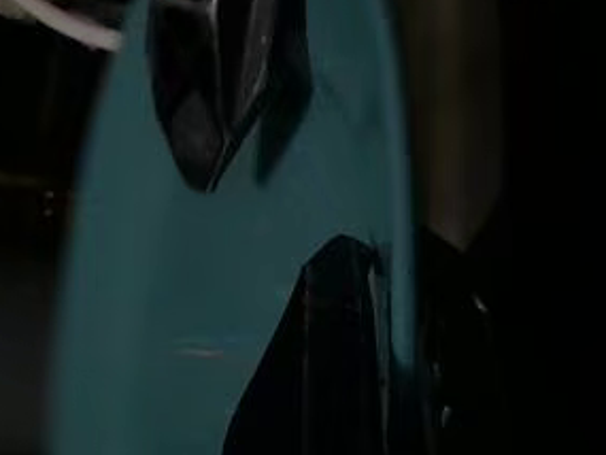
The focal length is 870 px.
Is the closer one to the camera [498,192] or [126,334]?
[498,192]

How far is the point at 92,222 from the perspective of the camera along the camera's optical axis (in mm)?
237

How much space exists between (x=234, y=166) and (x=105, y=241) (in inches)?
2.92

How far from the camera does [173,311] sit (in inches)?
8.05

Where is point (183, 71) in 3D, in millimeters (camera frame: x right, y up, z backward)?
(-22, 29, -157)

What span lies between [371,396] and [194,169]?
8.7 cm

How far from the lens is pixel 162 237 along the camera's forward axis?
212 mm

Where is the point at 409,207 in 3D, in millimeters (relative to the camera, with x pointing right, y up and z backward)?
(11, 2, -87)

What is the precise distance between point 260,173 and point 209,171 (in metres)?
0.011

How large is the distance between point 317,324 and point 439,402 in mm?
15

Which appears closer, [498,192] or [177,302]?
[498,192]

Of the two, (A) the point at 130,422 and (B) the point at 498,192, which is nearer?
(B) the point at 498,192

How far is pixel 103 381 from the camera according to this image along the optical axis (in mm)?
233

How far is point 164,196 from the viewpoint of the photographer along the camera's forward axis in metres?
0.211

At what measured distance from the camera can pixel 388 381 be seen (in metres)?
0.078

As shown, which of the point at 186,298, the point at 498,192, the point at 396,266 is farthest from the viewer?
the point at 186,298

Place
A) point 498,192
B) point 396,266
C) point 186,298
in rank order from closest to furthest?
1. point 396,266
2. point 498,192
3. point 186,298

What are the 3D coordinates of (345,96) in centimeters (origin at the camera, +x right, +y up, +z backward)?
(0.7, 2.1, -13.4)

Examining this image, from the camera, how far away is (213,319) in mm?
184

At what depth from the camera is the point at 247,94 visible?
0.497 ft

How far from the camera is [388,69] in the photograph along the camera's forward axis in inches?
3.87

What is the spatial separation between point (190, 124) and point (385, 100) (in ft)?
0.231
